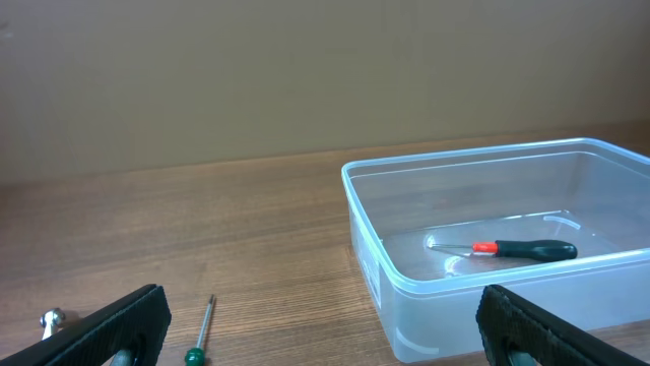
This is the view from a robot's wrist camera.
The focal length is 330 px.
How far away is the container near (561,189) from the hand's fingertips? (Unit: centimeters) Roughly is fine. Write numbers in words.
Forty-one centimetres
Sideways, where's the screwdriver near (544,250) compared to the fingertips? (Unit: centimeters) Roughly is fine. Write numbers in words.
Right by twenty-three centimetres
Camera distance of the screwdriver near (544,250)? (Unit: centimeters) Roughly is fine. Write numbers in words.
Thirty-four centimetres
